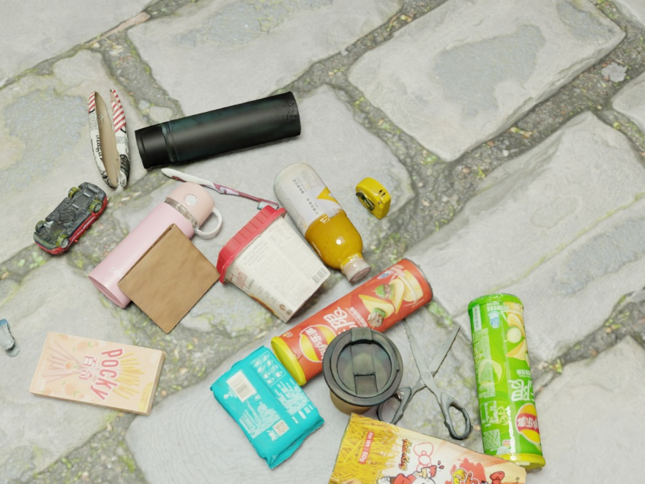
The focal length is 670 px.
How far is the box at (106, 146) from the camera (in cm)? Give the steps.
Edge pixels: (111, 89), (122, 189)
Physical size across the line of sight ≈ 15.2 cm
Size in the image = √((122 - 111)² + (189 - 89)²) = 101 px
Depth = focal length · physical size / size in the image = 670 · 15.2 / 101 = 100.8 cm
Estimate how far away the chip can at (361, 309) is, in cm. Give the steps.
Edge pixels: (283, 365), (422, 272)
Physical size across the line of sight ≈ 21.9 cm
Size in the image = √((422 - 283)² + (365 - 272)²) = 167 px
Depth = focal length · physical size / size in the image = 670 · 21.9 / 167 = 87.9 cm
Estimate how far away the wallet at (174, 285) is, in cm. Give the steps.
Edge pixels: (197, 248), (141, 310)
Physical size across the line of sight ≈ 11.2 cm
Size in the image = √((197 - 141)² + (310 - 248)²) = 84 px
Depth = focal length · physical size / size in the image = 670 · 11.2 / 84 = 89.3 cm
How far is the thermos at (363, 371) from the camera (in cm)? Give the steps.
Edge pixels: (362, 327), (362, 413)
Physical size across the line of sight ≈ 10.4 cm
Size in the image = 413 - 327 = 86 px
Depth = focal length · physical size / size in the image = 670 · 10.4 / 86 = 81.0 cm
